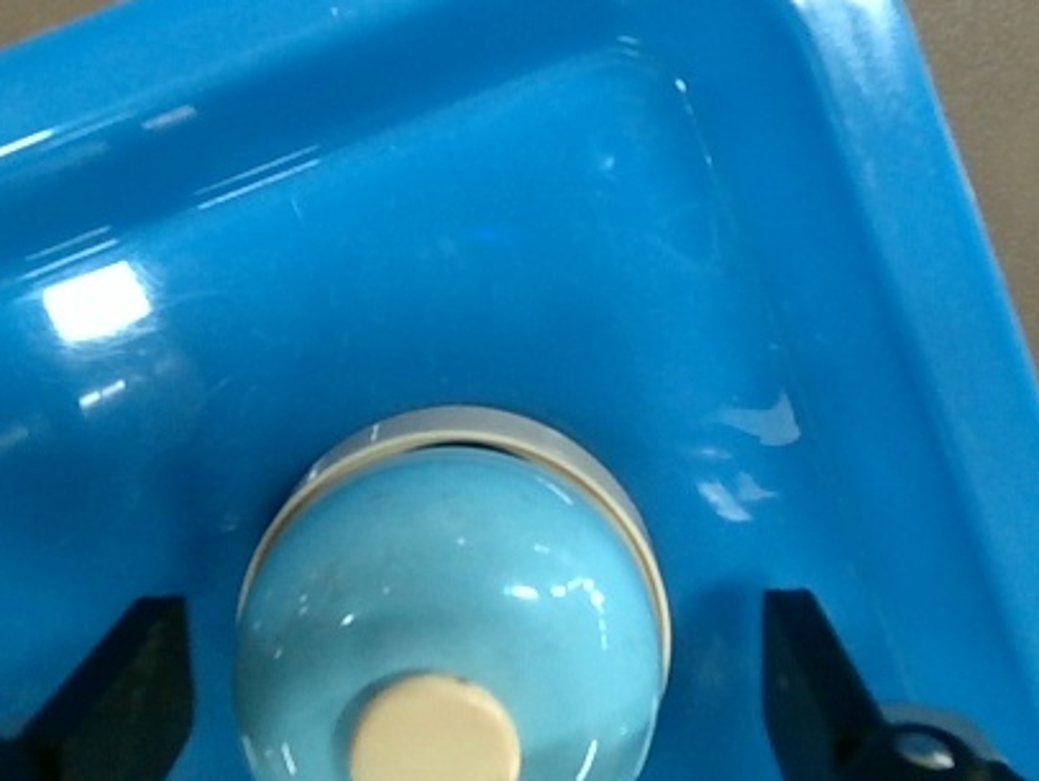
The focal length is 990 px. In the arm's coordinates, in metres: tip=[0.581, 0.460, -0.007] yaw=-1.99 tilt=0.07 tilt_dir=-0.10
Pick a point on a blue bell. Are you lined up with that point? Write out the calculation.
Blue bell: pixel (456, 641)
Going straight down, the gripper lands at: (475, 613)
Offset right in the image ≈ 0.002 m
Offset up in the image ≈ 0.014 m (measured parallel to the ground, though from here the point appears below the landing spot)
Image right, in the arm's axes = (cos(yaw), sin(yaw)) = (cos(-1.99), sin(-1.99)) = (-0.407, -0.913)
Image up, in the arm's axes = (-sin(yaw), cos(yaw)) = (0.913, -0.407)
Move = offset right × image right + offset up × image up = 0.002 × (-0.407, -0.913) + 0.014 × (0.913, -0.407) = (0.012, -0.008) m
Target = tip + move = (0.581, 0.460) + (0.012, -0.008) = (0.593, 0.452) m
Length of the move = √(0.012² + (-0.008)²) = 0.014 m
Lined up (within 0.02 m)? 0.014 < 0.02, so yes
